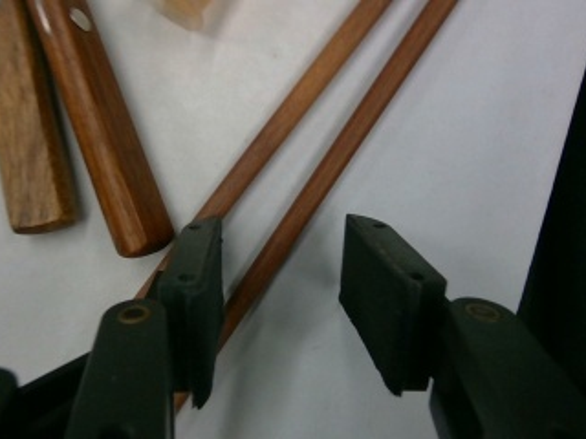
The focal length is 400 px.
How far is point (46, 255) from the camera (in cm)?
11.2
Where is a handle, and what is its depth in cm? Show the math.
Location: (101, 119)
Endpoints: (76, 131), (129, 111)
Apparent span = √((129 - 76)² + (131 - 111)²) = 57 px
Actual span ≈ 1.5 cm
Distance from the camera = focal length · actual span / apparent span = 400 · 1.5 / 57 = 10.5 cm
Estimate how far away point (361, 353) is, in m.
0.114
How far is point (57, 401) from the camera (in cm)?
6.5
